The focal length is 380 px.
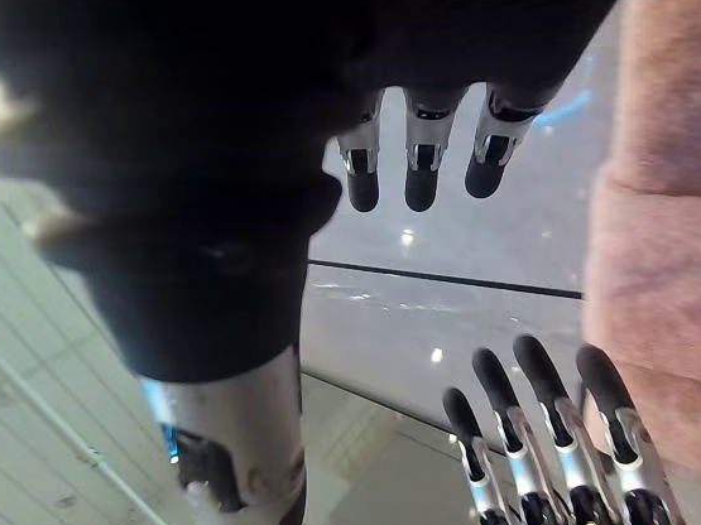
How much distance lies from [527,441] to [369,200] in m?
0.130

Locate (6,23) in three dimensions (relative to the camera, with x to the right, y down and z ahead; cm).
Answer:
(-3.4, -2.4, 4.0)

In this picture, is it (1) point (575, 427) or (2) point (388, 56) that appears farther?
(1) point (575, 427)

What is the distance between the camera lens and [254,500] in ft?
0.227

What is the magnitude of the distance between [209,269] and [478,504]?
0.173 m

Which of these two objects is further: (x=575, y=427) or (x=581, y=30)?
(x=575, y=427)

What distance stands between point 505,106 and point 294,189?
0.081 meters

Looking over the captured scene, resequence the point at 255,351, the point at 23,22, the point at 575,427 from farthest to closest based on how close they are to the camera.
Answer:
1. the point at 575,427
2. the point at 255,351
3. the point at 23,22

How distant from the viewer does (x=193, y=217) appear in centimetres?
4.9

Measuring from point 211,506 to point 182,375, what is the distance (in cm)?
2.9

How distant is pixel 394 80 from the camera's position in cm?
6.6

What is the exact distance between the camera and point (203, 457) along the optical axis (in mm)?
63

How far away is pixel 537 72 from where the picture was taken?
74mm

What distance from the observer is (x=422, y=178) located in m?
0.156

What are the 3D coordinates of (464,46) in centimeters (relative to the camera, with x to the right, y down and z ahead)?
(1.8, -3.5, 6.4)

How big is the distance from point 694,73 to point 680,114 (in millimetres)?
16

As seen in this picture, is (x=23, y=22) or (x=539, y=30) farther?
(x=539, y=30)

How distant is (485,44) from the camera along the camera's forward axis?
6.5 centimetres

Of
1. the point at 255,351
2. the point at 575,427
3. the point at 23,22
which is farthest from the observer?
the point at 575,427

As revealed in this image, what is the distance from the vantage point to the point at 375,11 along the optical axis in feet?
0.176

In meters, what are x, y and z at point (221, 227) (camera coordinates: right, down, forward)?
(-0.017, -0.004, 0.050)

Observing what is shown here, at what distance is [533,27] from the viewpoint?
63 mm
